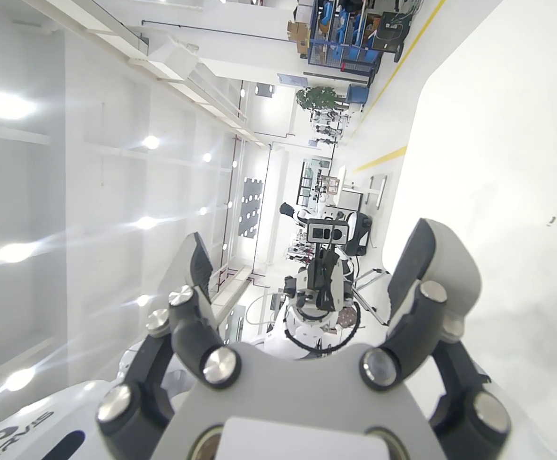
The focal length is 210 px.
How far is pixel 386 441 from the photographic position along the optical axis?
48 mm

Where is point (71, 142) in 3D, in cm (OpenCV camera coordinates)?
(-329.1, -143.7, 374.9)

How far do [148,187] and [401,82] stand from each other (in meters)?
5.26

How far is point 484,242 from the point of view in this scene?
0.28 meters

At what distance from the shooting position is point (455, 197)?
360 mm

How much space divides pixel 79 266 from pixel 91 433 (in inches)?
194.07

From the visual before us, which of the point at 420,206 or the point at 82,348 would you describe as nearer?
the point at 420,206

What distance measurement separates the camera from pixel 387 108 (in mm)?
2934

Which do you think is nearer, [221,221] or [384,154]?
[384,154]

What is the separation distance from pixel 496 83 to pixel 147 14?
6.34 m

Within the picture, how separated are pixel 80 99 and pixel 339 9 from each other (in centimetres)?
457.6

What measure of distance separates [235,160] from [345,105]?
422.3 centimetres

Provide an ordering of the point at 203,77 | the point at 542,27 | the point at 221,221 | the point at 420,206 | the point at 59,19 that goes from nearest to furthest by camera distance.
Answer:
1. the point at 542,27
2. the point at 420,206
3. the point at 59,19
4. the point at 203,77
5. the point at 221,221

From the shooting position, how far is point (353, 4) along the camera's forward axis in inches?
122.84

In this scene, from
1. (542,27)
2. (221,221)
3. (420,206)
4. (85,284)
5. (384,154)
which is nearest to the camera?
(542,27)

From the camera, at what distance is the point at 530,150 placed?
23.1 centimetres

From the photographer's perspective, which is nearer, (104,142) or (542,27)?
(542,27)

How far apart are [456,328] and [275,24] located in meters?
5.62

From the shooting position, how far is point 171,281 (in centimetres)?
9.8

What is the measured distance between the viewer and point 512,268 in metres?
0.24

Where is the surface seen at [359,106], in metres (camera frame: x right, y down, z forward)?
(1.952, -2.959, 4.623)

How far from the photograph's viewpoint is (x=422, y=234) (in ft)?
0.27

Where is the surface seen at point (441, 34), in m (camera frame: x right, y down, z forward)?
(1.566, -1.884, 1.727)
